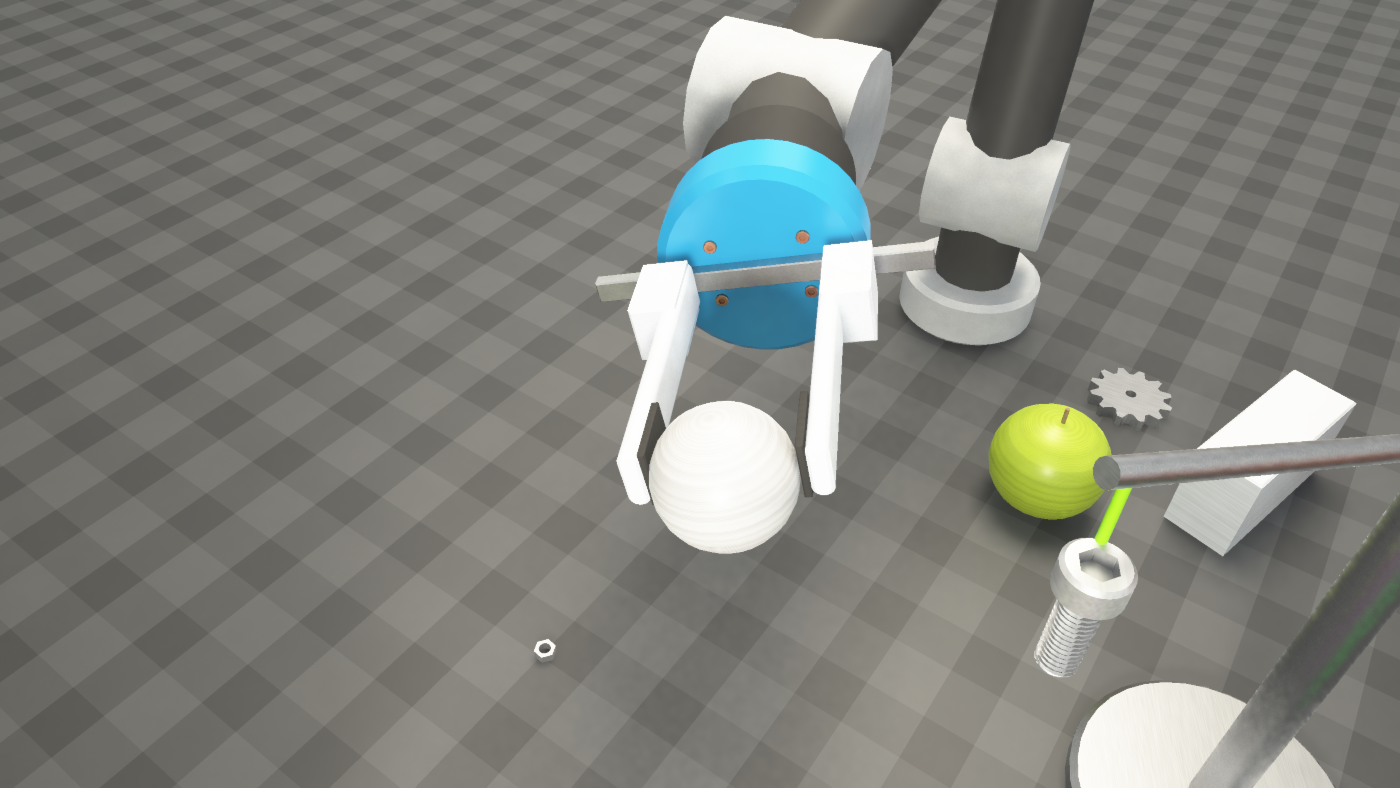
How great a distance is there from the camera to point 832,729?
49.1 cm

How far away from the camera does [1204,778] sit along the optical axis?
1.450ft

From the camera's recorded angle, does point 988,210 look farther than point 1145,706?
Yes

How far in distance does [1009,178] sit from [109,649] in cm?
57.2

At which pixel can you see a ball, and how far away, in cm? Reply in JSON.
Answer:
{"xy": [724, 477], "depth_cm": 26.6}

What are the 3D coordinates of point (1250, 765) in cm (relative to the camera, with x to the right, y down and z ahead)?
(22.6, 15.2, 41.7)

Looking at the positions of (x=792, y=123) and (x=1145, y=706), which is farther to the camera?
(x=1145, y=706)

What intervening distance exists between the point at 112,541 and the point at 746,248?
16.53 inches

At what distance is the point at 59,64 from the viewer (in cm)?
100.5

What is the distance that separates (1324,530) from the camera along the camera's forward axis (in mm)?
589

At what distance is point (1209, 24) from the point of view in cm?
113.0

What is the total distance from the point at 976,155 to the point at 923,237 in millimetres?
168

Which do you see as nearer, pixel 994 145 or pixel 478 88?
pixel 994 145

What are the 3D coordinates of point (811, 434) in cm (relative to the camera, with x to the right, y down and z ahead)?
(3.1, 1.1, 27.9)

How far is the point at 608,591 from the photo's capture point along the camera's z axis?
21.58 inches

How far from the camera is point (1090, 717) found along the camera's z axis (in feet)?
1.584

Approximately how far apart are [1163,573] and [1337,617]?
0.213m

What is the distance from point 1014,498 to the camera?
0.571 metres

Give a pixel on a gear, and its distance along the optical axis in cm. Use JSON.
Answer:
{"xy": [1129, 399], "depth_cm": 65.7}
